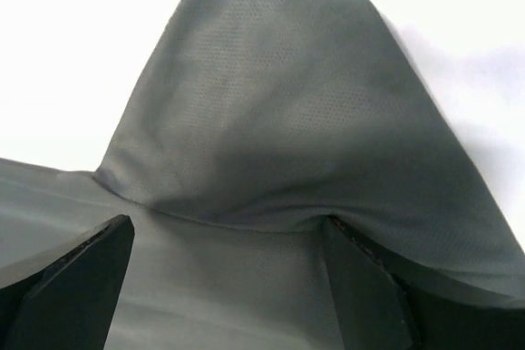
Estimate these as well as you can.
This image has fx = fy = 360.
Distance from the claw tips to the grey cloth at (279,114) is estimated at five centimetres.
